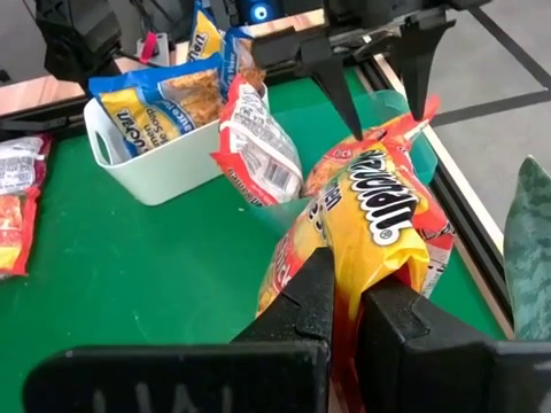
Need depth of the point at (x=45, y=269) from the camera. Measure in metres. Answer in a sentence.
The camera's distance to the point at (x=45, y=269) comes out to 0.432 m.
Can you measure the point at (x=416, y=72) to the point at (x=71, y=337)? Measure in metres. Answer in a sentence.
The real-world distance between the point at (x=416, y=72) and the point at (x=71, y=337) is approximately 0.397 m.
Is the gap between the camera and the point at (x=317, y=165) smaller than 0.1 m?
no
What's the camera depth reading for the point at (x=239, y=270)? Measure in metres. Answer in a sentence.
From the lens, the point at (x=239, y=270) is about 0.387 m away.
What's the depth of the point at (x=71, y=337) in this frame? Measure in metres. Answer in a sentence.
From where the picture was taken, the point at (x=71, y=337) is about 0.378 m away.
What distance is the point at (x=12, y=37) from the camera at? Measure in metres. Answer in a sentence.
In camera coordinates, the point at (x=12, y=37) has a depth of 2.708 m.
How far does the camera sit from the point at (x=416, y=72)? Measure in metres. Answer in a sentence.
From where the picture was taken, the point at (x=416, y=72) is about 0.292 m away.
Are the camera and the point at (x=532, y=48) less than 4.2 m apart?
yes
